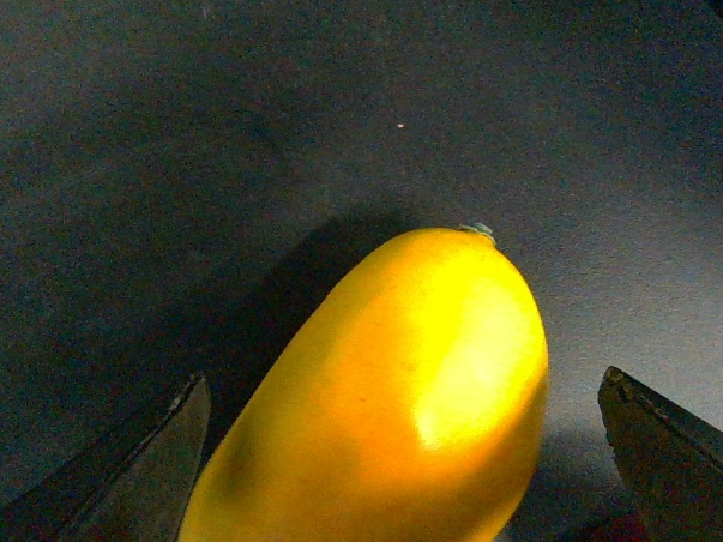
The surface at (271, 435) further away than the dark bench at (152, 122)?

no

From where this photo was taken, how far away is the surface at (96, 31)?

roughly 15 cm

Please identify which of the surface at (197, 185) and the surface at (104, 493) is nearest the camera.

the surface at (104, 493)

Depth estimate for the surface at (64, 121), please.

roughly 15 cm

